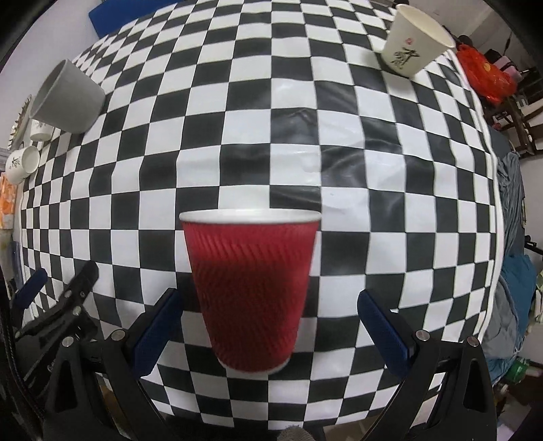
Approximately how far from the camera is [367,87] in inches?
6.99

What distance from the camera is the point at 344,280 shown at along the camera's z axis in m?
0.18

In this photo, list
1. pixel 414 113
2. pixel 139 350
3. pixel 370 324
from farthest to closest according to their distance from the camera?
1. pixel 414 113
2. pixel 370 324
3. pixel 139 350

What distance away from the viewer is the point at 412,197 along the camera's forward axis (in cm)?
17.9

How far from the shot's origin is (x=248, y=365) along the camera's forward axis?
0.12m

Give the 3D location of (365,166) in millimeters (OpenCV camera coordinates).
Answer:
(92, -62, 180)

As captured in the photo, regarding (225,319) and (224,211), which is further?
(224,211)

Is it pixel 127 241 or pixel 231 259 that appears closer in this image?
pixel 231 259

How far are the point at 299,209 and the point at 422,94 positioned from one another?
237 millimetres

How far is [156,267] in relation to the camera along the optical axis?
0.616 ft

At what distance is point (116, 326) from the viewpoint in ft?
0.63

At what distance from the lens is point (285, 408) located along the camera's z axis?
186 mm

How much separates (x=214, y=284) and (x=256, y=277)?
0.076 ft

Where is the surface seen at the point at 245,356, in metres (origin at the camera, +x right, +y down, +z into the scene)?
(-0.016, 0.081, 0.118)

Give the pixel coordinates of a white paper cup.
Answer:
(414, 41)

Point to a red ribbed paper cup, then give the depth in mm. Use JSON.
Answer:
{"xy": [251, 288], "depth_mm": 103}

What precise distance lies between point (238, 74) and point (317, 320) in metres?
0.27

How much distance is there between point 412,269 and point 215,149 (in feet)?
0.76

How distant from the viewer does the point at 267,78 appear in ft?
0.59
